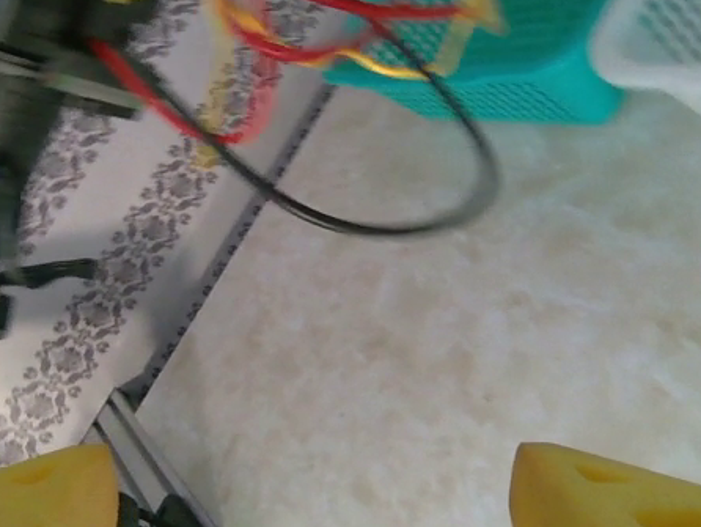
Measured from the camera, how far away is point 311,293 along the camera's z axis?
1.876 ft

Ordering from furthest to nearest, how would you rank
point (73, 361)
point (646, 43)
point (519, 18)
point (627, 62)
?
1. point (73, 361)
2. point (519, 18)
3. point (646, 43)
4. point (627, 62)

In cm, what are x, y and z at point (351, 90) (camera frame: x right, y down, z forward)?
(0.0, -19.9, 70.7)

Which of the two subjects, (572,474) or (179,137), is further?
(179,137)

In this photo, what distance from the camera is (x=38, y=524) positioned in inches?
2.62

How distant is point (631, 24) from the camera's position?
341 mm

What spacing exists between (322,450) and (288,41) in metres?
0.517

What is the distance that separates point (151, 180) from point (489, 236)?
1.359 feet

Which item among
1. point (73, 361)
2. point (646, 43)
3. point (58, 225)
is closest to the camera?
point (646, 43)

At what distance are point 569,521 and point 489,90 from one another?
1.292 ft

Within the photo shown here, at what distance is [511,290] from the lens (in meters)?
0.431

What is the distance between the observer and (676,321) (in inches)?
13.81

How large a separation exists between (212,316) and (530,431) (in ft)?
1.276

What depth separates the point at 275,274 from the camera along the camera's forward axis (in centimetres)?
62.5

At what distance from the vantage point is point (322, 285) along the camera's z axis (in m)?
0.567

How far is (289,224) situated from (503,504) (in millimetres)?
376

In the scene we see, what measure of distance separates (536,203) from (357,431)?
0.689ft

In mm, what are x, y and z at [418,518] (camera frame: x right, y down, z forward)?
(42, 158, 392)

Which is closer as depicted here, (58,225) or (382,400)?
(382,400)

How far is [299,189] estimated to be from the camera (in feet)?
2.216

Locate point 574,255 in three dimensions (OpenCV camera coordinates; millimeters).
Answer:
(145, -5, 412)

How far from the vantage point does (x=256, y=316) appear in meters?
0.612

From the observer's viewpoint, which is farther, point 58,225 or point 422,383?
point 58,225
